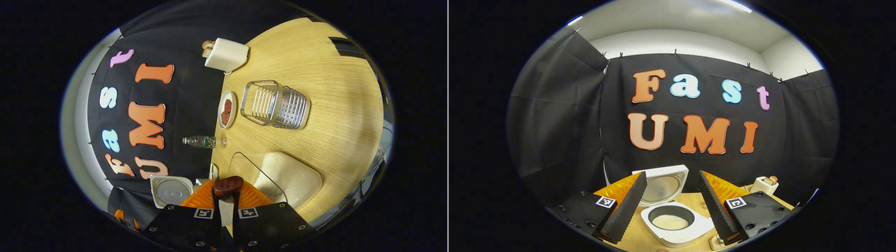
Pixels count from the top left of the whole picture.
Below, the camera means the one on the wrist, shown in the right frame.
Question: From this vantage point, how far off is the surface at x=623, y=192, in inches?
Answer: The surface at x=623, y=192 sits about 4 inches away.

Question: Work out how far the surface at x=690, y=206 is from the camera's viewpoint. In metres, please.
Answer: Roughly 0.56 metres from the viewpoint.

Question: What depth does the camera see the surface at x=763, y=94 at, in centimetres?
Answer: About 79 centimetres from the camera.

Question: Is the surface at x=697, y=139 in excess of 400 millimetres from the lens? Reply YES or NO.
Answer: YES

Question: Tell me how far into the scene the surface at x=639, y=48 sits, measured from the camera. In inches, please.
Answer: Somewhere near 33 inches.

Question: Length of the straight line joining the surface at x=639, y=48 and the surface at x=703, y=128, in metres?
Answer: About 1.09 metres.

